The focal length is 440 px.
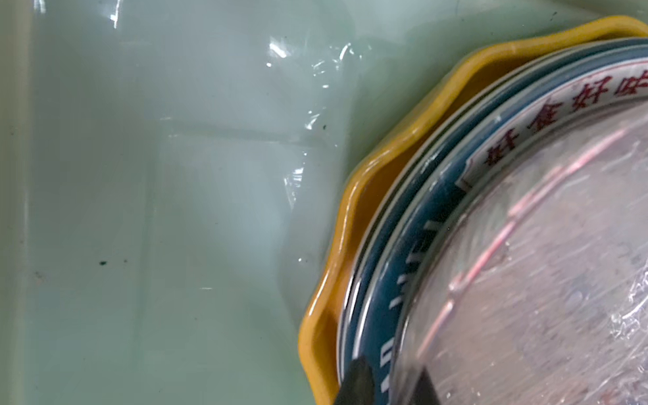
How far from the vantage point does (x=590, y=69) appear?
0.11m

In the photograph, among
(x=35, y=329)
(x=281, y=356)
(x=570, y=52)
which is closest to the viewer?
(x=570, y=52)

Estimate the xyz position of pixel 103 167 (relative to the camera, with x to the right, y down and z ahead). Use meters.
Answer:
(-0.062, -0.011, 0.138)

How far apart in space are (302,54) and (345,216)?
4.8 cm

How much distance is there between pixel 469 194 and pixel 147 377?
0.413 feet

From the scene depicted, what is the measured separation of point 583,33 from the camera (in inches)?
4.70

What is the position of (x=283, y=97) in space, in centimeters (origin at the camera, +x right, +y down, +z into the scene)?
(-1.2, -3.1, 13.8)

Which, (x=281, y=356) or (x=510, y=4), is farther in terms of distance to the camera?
(x=281, y=356)

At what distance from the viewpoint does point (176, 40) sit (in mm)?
126

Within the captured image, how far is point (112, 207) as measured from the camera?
144 millimetres

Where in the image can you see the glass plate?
(619, 286)

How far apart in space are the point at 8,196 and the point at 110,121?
0.03 m

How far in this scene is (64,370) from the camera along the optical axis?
0.16m

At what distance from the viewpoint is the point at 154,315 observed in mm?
162

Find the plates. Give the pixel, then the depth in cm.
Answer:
(438, 181), 11.5 cm

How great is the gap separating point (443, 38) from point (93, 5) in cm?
10.1

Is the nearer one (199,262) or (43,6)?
(43,6)

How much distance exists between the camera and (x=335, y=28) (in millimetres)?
132

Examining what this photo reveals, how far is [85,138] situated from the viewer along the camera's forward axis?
0.13 meters
